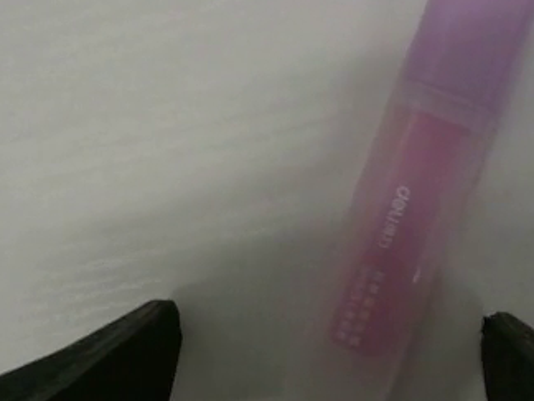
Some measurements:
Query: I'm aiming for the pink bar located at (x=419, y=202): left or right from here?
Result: From the hand's current position, the pink bar located at (x=419, y=202) is to the right.
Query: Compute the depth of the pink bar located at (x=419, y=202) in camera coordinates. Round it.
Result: The camera depth at the pink bar located at (x=419, y=202) is 6 inches.
